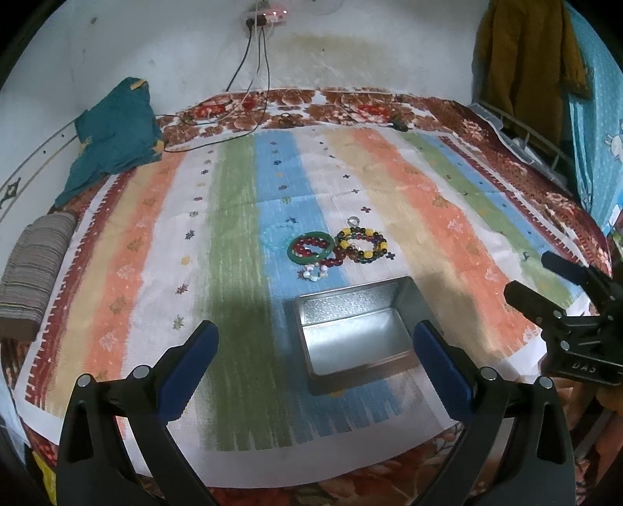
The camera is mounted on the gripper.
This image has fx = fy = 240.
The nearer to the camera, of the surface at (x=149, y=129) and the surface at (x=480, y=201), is the surface at (x=480, y=201).
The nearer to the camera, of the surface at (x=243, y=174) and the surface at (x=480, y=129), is the surface at (x=243, y=174).
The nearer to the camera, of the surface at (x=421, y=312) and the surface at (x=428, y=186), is the surface at (x=421, y=312).
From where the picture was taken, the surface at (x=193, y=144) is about 25.8 inches away.
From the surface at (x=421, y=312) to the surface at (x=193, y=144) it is 31.3 inches.
